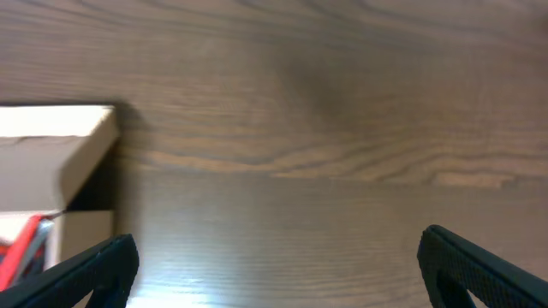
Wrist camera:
**Question:** What's the distance to the surface at column 14, row 20 from the camera position?
**Answer:** Approximately 373 mm.

**Question:** How far is it from the surface at column 145, row 154 over to the surface at column 14, row 20?
**Answer:** Looks like 258 mm.

**Question:** Is the surface at column 445, row 145 at less than 200 mm from the camera?
**Answer:** nope

**Question:** Check whether the distance from the camera to the surface at column 345, row 23 is below 810 mm.
**Answer:** yep

**Question:** Does the surface at column 145, row 154 sit beyond the 300 mm mark from the camera?
**Answer:** yep

**Question:** Compute the depth of the surface at column 454, row 186 in camera coordinates.
**Answer:** That's 378 mm.

**Question:** Give the depth of the surface at column 197, row 28 relative to the camera.
**Answer:** The camera is 390 mm from the surface at column 197, row 28.

